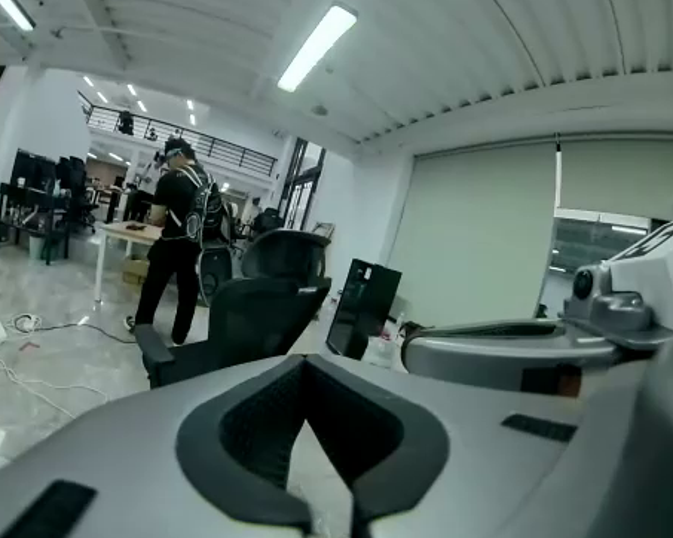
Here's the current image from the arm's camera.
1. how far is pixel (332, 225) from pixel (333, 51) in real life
2.68 m
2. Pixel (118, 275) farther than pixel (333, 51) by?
0.59 m
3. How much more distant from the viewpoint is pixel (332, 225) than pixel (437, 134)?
1.69 m
